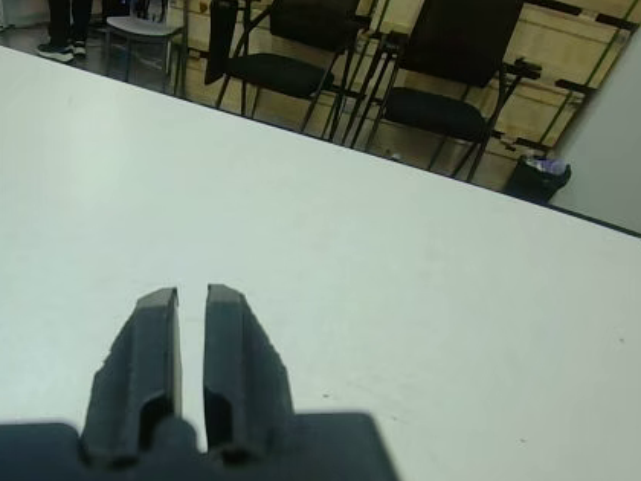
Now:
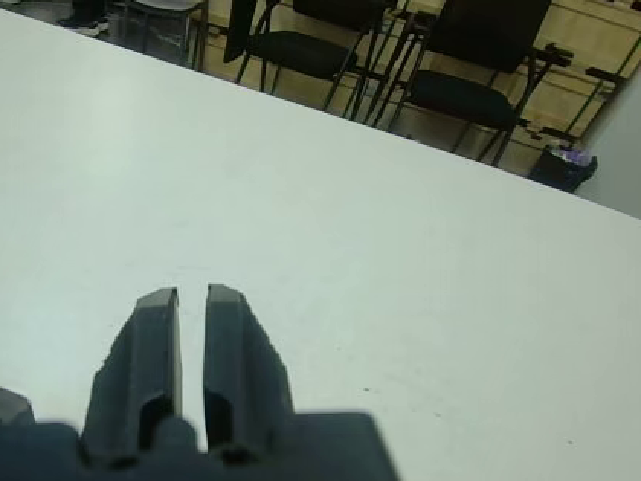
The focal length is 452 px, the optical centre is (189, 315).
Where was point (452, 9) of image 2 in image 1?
[423, 28]
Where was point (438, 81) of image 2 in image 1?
[413, 97]
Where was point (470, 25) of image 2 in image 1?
[441, 43]
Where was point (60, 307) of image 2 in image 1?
[41, 327]
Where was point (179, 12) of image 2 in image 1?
[160, 37]
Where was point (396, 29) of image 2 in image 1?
[370, 49]
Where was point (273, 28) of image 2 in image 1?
[252, 50]
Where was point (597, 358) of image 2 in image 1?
[561, 359]
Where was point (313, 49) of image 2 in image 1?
[291, 70]
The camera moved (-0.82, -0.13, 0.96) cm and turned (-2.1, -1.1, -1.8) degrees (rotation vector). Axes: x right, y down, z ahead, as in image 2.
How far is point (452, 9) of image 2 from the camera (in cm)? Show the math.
In image 1: (423, 28)
Lens distortion: small
Without the rotation = (423, 28) rotated by (2.1, 1.1, 1.8) degrees = (450, 9)
Parallax in x = 450 - 452 = -2 px, too small to triangulate
Estimated depth ~ 176.7 cm
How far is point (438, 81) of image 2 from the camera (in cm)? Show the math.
In image 1: (413, 97)
Lens distortion: small
Without the rotation = (413, 97) rotated by (2.1, 1.1, 1.8) degrees = (435, 81)
Parallax in x = 435 - 438 = -3 px, too small to triangulate
Estimated depth ~ 182.7 cm
